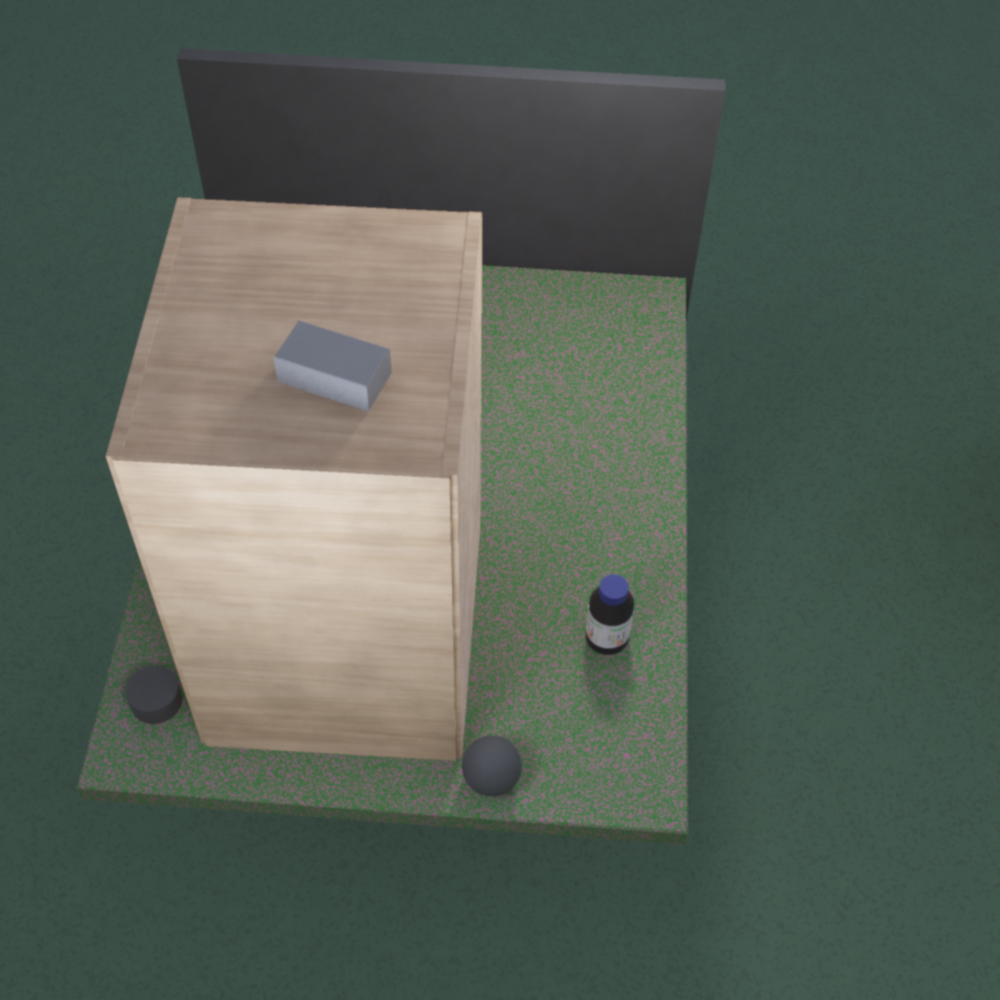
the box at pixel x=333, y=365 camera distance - 3.7 feet
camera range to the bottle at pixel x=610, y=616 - 4.9 feet
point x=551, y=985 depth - 7.3 feet
